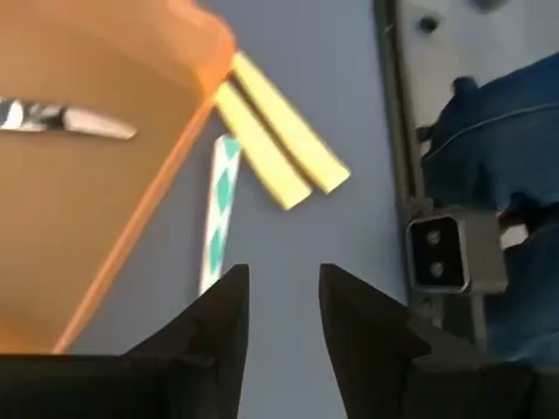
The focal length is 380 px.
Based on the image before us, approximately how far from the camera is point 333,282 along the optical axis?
3.67 inches

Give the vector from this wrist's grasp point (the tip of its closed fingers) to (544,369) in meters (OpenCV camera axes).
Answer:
(0.024, -0.005, -0.073)

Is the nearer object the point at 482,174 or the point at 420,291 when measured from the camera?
the point at 420,291

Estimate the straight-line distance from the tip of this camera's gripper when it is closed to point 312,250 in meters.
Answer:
0.125

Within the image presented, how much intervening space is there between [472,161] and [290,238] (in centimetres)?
41.1

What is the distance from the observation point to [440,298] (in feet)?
0.748

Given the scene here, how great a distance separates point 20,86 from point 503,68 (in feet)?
5.103

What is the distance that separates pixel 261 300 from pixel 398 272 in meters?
0.091

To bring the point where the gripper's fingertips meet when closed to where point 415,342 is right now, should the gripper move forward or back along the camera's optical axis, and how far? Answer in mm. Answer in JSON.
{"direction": "back", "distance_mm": 46}

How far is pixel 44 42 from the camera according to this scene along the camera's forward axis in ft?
0.700

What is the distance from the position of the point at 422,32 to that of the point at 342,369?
145.9 centimetres

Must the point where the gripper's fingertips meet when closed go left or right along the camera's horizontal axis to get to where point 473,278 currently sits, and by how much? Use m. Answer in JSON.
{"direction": "right", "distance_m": 0.095}

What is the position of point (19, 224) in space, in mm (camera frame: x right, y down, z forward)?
(-141, 8, 191)

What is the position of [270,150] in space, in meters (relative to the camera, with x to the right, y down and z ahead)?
(-0.006, -0.036, 0.230)

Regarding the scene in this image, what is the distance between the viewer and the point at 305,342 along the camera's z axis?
0.726 feet

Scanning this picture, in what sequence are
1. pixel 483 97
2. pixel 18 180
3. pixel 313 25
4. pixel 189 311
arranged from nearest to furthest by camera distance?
pixel 189 311 → pixel 18 180 → pixel 313 25 → pixel 483 97

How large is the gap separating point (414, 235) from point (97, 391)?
225 millimetres

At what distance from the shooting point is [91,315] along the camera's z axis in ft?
0.636

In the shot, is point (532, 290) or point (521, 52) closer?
point (532, 290)

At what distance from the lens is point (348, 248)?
9.44 inches

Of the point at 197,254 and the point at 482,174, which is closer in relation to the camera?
the point at 197,254

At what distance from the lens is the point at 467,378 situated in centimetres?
4.7

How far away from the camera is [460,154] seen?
55.9 centimetres

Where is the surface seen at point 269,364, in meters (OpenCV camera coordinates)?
(-0.006, 0.088, 0.213)

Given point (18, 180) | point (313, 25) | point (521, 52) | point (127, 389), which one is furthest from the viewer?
point (521, 52)

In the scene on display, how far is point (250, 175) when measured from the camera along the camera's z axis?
9.17 inches

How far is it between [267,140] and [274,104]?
0.080 feet
